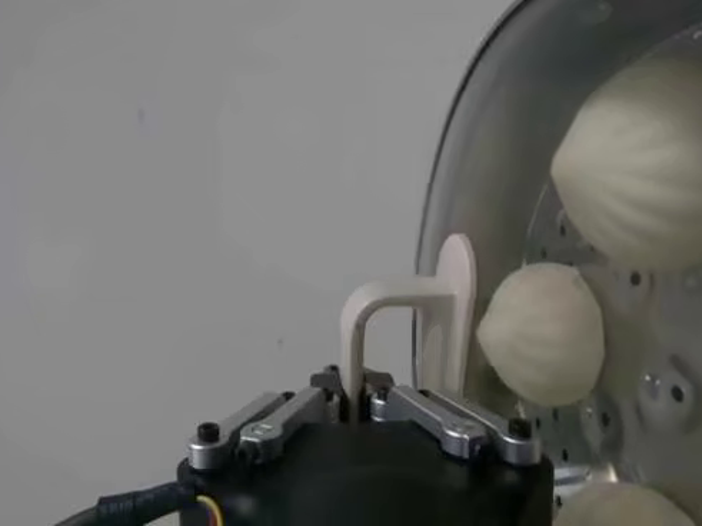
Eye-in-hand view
Question: How much extra distance from the camera does the point at (565, 466) have compared with the point at (635, 195)? Give it in cm. Leave out the unit.
Answer: 10.2

Question: How much extra distance from the camera does the point at (140, 419) have compared with the point at (0, 117)? Give it in cm. Leave out the unit.
Answer: 6.8

Question: How much extra distance from the camera does the point at (17, 300) have compared with the point at (675, 278)? Give it in cm. Leave out the unit.
Answer: 26.1

Question: I'd like to know the distance between the point at (675, 278) and the point at (17, 300). Give it in cm. Leave out the unit.
Answer: 54.6

Question: Say whether the point at (136, 402) is located less than 74 centimetres from the camera that shot this.
Answer: Yes.

Question: how far the point at (635, 195) from the point at (136, 402)
Give it in cm. Leave out the unit.
Answer: 49.4

Question: Roughly how far is the point at (0, 117) from the point at (565, 466) in the actual scene? Give it in cm. Leave out the unit.
Answer: 54.5

